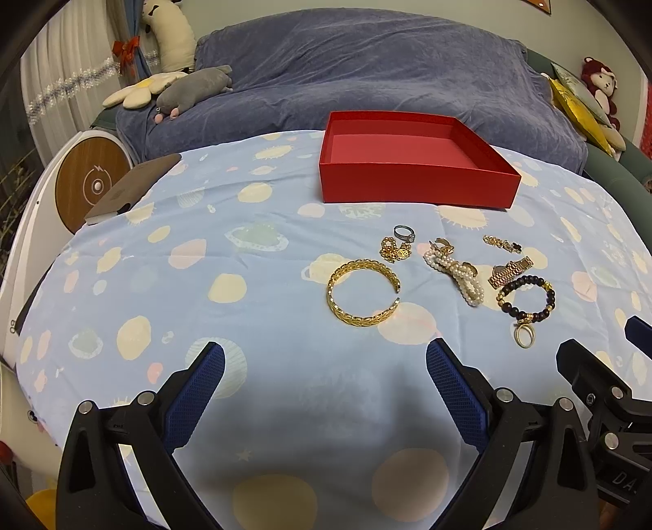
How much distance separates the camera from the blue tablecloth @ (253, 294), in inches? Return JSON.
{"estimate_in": 7.8}
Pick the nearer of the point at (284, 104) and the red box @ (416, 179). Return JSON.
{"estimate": "red box @ (416, 179)"}
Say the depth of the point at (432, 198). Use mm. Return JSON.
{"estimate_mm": 257}
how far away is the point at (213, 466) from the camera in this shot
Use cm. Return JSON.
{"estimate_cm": 11.0}
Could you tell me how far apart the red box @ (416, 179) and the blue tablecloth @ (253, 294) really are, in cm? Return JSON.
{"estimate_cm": 19.7}
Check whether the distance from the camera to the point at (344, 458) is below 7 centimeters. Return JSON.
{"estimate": false}
